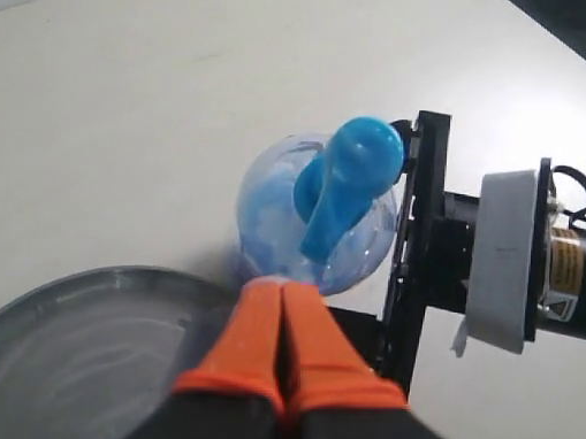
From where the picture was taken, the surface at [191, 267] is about 44.6cm away.
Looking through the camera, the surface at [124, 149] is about 48.5cm away.
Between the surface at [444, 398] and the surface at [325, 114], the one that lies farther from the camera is the surface at [325, 114].
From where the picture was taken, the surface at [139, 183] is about 47.1cm away.
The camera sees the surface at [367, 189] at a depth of 21.5cm.
